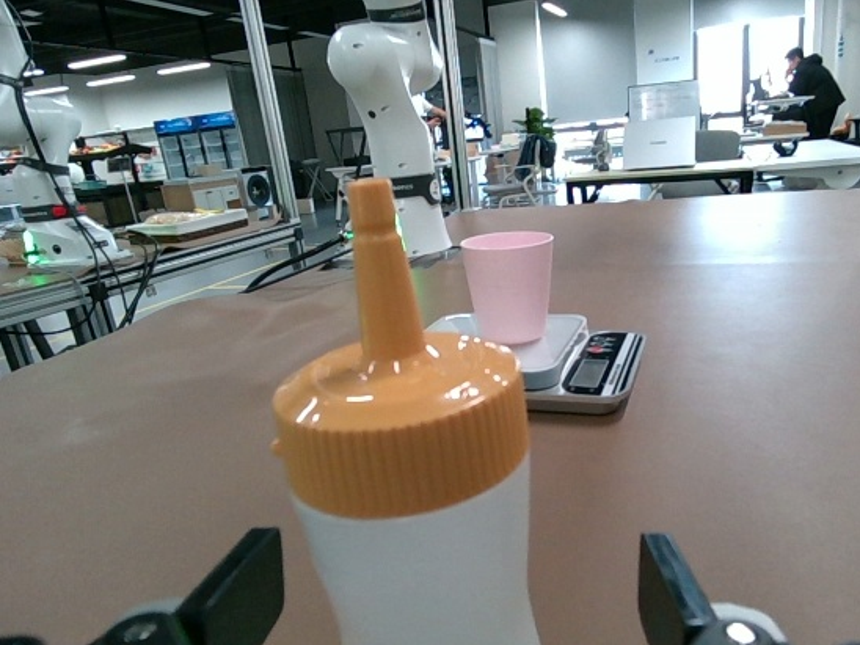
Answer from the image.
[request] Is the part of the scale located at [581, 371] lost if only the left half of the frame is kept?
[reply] yes
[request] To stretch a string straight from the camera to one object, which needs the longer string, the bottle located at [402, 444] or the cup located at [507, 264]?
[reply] the cup
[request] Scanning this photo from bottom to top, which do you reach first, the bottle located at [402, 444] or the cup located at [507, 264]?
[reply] the bottle
